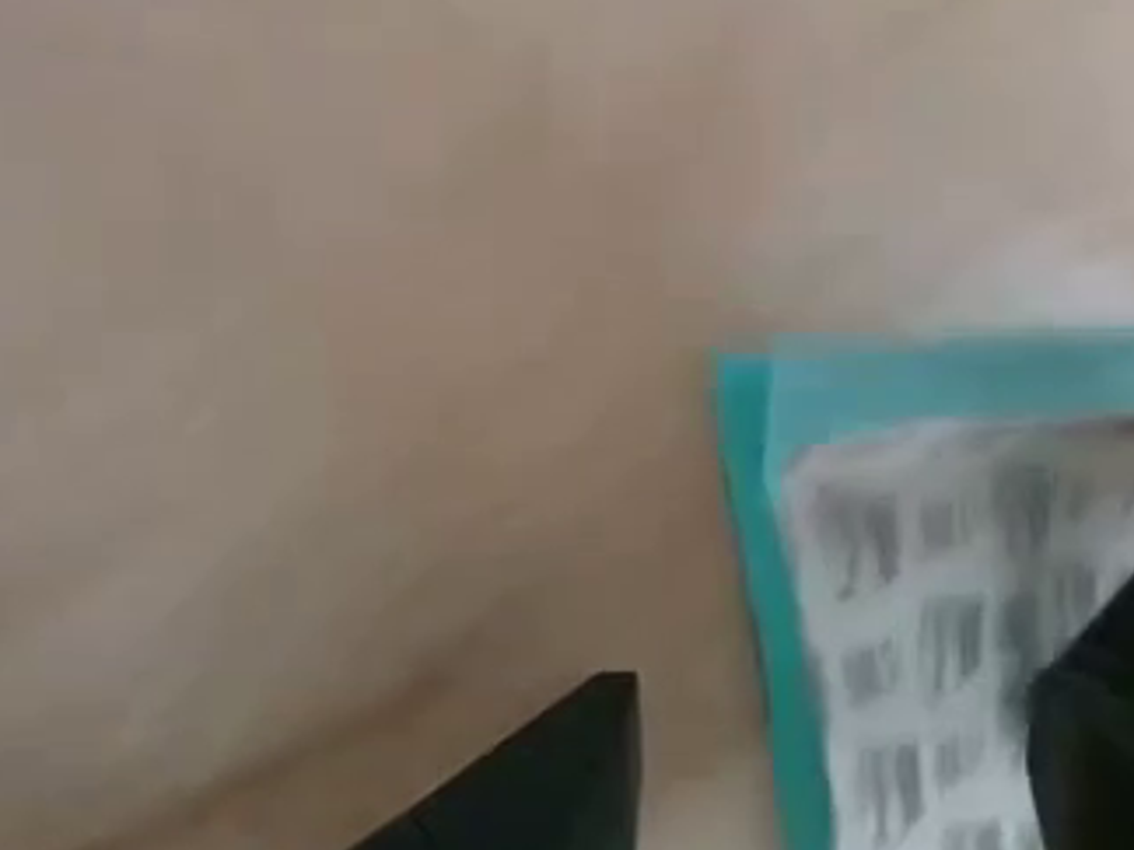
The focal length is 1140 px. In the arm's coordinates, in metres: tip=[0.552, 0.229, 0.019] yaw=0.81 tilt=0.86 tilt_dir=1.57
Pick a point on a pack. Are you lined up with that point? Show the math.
Pack: at (946, 641)
Where the gripper would land if it went straight down: (697, 715)
Error right in the picture ≈ 0.040 m
Error up in the picture ≈ 0.010 m
Picture right, in the arm's axes = (cos(yaw), sin(yaw)) = (cos(0.81), sin(0.81)) = (0.689, 0.724)
Picture up, in the arm's axes = (-sin(yaw), cos(yaw)) = (-0.724, 0.689)
Move = error right * picture right + error up * picture up = 0.040 * (0.689, 0.724) + 0.010 * (-0.724, 0.689) = (0.020, 0.036) m
New position = tip + move = (0.552, 0.229) + (0.020, 0.036) = (0.572, 0.265) m
Length of the move = sqrt(0.020^2 + 0.036^2) = 0.041 m
Lined up (within 0.02 m)? 0.041 >= 0.02, so no
